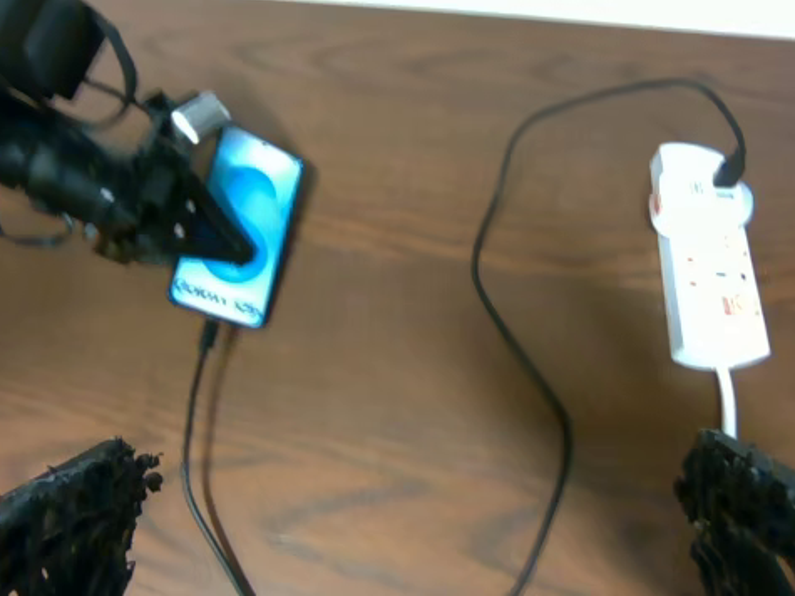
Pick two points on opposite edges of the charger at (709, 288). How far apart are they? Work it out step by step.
True size ≈ 6.6 cm
Edges: (665, 293), (755, 283)
Size in pixels = sqrt((755 - 665)^2 + (293 - 283)^2) = 91 px
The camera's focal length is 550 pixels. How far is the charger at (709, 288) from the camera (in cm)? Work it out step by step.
Distance = focal length * true size / size in pixels = 550 * 6.6 / 91 = 39.9 cm
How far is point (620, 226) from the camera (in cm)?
47.1
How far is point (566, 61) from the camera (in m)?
0.58
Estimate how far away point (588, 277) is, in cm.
44.9
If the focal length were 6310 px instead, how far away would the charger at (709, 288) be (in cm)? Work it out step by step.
Distance = focal length * true size / size in pixels = 6310 * 6.6 / 91 = 457.6 cm
